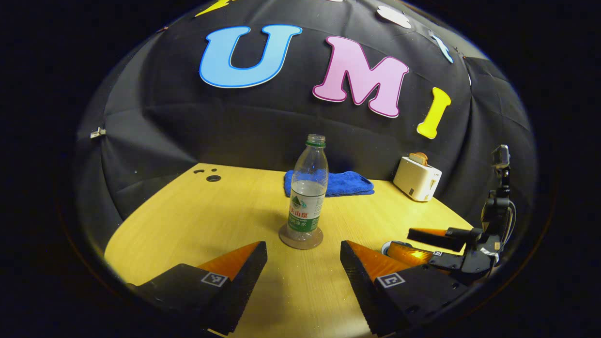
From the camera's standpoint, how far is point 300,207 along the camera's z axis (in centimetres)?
25.3

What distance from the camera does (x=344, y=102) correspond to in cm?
48.4

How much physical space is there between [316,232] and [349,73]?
0.56 metres

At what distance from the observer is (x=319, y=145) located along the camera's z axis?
230 millimetres

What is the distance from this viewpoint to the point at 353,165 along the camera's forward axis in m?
0.62

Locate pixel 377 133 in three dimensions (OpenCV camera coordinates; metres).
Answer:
(0.310, -0.166, 0.561)

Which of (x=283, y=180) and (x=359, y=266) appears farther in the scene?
(x=283, y=180)

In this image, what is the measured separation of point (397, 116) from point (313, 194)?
561 millimetres

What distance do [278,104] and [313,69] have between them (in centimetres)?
18.2

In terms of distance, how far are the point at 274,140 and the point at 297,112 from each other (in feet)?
0.45

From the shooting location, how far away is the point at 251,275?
0.09 metres

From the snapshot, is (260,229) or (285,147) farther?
(285,147)

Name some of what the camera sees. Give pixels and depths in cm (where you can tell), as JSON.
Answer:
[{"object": "wooden table", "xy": [208, 213], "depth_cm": 31.7}, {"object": "round coaster", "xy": [301, 245], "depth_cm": 28.0}, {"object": "water bottle", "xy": [307, 194]}]

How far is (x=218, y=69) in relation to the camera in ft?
1.14

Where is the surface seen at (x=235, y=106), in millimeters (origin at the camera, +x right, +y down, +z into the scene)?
(-218, -241, 451)

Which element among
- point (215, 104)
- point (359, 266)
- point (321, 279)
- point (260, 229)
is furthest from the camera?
point (215, 104)

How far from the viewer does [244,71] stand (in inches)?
14.72

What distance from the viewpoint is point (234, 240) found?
262 millimetres
